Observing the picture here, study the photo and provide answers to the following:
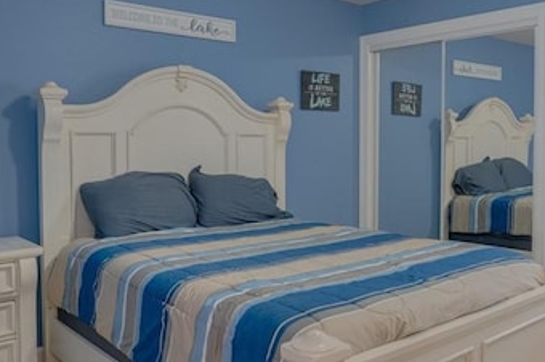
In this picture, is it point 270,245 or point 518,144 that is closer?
point 270,245

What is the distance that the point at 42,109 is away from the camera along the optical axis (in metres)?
2.94

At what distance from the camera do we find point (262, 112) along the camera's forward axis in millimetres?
3786

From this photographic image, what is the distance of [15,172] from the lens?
3005 millimetres

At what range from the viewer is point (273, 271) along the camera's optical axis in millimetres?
2072

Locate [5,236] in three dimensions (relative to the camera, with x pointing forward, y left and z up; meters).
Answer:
(2.99, 1.34, -0.28)

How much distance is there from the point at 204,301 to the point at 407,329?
65 centimetres

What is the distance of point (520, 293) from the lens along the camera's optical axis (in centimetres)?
204

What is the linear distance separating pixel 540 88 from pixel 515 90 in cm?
20

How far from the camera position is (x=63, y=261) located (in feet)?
9.51

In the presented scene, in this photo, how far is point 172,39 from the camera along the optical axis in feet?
11.5

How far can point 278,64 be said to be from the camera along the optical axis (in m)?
3.98

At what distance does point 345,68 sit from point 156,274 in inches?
109

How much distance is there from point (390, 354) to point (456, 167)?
2553mm

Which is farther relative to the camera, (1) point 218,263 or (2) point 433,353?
(1) point 218,263

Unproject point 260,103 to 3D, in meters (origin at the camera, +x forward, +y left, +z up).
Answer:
(3.90, 0.07, 0.55)

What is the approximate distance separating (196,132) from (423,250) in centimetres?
171

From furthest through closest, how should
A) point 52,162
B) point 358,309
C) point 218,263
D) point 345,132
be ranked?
point 345,132 → point 52,162 → point 218,263 → point 358,309

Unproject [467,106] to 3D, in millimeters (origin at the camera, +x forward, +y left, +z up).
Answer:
(3746, -1379, 527)

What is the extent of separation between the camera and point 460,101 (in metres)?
3.79

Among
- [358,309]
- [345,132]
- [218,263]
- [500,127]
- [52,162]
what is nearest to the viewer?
[358,309]

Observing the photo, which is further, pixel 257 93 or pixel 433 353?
pixel 257 93

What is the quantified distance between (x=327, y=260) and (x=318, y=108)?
2.14m
